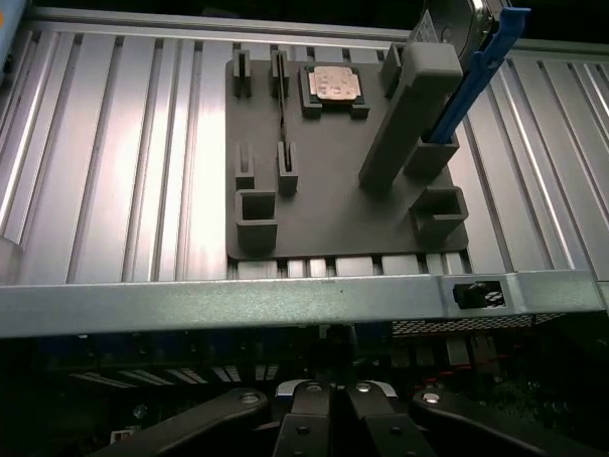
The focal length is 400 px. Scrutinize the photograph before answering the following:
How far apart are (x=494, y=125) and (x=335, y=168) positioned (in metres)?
0.19

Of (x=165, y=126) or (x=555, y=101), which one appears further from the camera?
(x=555, y=101)

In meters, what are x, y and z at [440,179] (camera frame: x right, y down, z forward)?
(0.129, -0.046, 0.373)

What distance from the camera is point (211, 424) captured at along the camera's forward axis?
0.09 meters

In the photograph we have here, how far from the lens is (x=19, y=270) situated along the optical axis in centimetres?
29.6

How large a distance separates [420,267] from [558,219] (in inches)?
5.94

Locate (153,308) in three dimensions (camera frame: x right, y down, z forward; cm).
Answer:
(-4.9, 2.6, 12.9)

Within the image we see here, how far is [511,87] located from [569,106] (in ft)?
0.22

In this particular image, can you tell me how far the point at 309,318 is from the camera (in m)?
0.13

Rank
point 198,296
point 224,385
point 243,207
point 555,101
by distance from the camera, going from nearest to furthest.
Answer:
point 198,296, point 224,385, point 243,207, point 555,101

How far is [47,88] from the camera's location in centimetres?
36.9

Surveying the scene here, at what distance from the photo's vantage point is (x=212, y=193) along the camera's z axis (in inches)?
13.56

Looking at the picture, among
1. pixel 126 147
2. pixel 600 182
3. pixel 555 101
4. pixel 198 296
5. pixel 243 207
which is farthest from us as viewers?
pixel 555 101

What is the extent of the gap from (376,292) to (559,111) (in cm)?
42.5

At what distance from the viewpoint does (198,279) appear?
1.017 ft

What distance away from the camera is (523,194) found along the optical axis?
38.5 cm

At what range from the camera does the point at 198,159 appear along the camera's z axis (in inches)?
14.11

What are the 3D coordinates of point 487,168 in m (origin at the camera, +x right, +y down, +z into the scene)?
(0.182, -0.060, 0.390)

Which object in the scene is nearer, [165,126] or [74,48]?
[165,126]

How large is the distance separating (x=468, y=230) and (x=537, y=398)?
0.14 m

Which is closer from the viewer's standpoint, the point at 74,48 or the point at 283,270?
the point at 283,270

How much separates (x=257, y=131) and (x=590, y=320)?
296mm

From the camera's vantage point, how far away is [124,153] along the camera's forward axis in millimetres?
351
